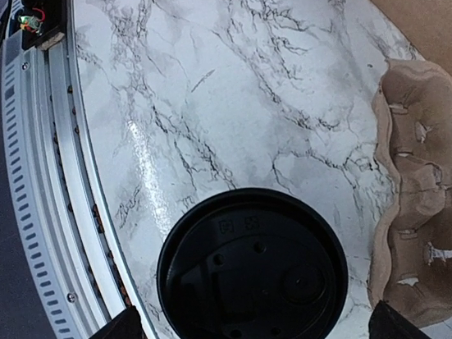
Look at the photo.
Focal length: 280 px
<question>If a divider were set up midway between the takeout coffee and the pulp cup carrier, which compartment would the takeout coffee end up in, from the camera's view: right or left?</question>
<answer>Left.</answer>
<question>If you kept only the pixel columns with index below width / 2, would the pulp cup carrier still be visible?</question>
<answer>No.</answer>
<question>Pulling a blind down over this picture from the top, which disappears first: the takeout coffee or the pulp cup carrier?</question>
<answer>The pulp cup carrier.</answer>
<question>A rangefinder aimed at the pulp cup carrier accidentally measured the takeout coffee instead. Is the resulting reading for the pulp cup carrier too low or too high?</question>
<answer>Too low.</answer>
